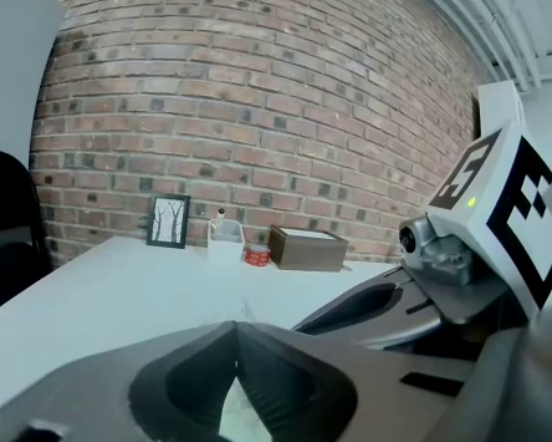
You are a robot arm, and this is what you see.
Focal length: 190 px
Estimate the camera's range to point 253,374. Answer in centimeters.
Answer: Approximately 8.2cm.
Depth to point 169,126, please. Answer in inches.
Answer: Roughly 17.3in from the viewpoint.
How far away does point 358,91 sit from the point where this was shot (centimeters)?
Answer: Around 60.0cm.
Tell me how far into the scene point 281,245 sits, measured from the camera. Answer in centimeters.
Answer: Depth: 49.3cm.
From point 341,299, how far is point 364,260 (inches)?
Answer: It comes to 27.0in.
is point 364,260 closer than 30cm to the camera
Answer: no
